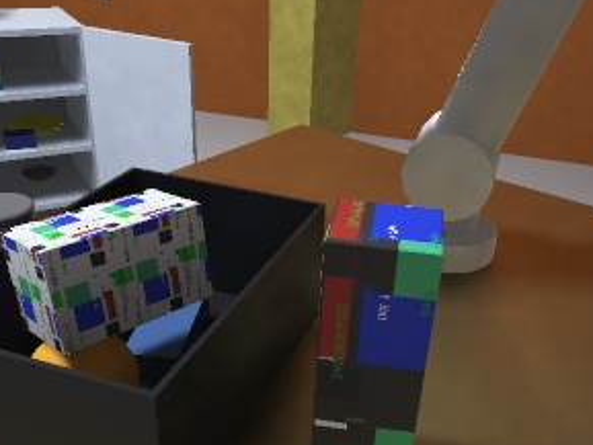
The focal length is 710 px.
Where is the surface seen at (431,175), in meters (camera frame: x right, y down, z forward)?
(0.143, -0.049, 0.754)

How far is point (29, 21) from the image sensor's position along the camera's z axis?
1.709m

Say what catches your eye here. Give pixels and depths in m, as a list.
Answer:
- box [374, 341]: 0.438 m

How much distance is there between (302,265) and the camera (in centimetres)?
61.9

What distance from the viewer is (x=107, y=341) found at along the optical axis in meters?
0.512

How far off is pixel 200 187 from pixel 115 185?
0.078m

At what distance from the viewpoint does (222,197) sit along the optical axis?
2.244 feet

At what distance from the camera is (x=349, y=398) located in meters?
0.461

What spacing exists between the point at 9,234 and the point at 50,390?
12.1 centimetres

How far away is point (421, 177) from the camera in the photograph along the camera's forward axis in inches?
29.88

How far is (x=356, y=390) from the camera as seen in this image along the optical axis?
17.98 inches

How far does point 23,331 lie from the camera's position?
0.588m

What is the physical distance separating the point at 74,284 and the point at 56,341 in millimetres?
44

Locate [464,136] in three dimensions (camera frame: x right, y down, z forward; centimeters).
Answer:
(17.1, -8.6, 72.9)
